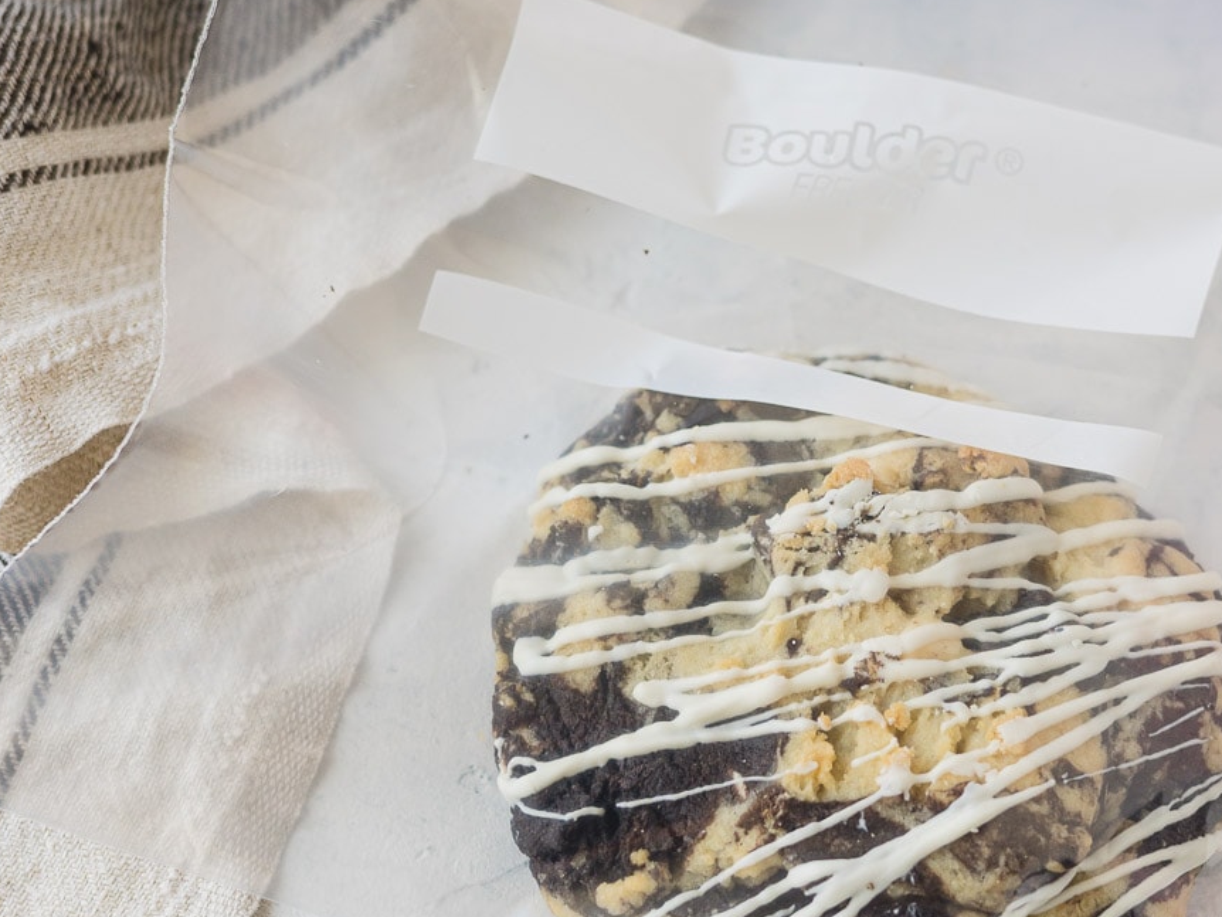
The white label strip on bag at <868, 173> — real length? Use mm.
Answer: About 101 mm
